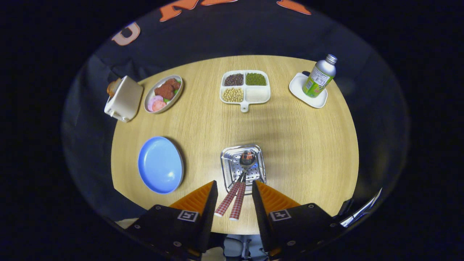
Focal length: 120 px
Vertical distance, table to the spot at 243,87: 0.019 m
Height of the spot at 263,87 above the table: 0.017 m
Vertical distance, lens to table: 0.307 m
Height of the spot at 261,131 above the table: 0.000 m
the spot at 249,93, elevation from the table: 0.016 m
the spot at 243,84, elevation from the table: 0.020 m
